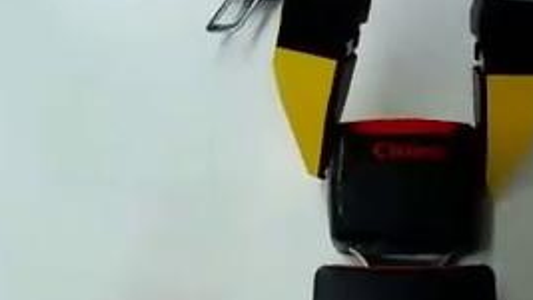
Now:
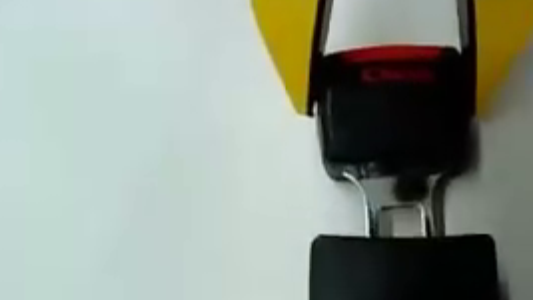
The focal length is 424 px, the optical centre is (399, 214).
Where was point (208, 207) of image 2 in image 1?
[51, 271]
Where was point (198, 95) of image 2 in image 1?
[61, 173]
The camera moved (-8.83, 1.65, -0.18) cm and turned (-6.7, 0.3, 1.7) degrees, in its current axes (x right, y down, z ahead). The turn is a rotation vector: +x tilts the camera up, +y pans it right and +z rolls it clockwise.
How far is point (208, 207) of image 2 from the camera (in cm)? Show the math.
In image 1: (51, 271)
Lens distortion: too large to triangulate
Estimated depth ≈ 14.8 cm
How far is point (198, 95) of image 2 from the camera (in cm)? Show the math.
In image 1: (61, 173)
Lens distortion: too large to triangulate
Estimated depth ≈ 16.3 cm
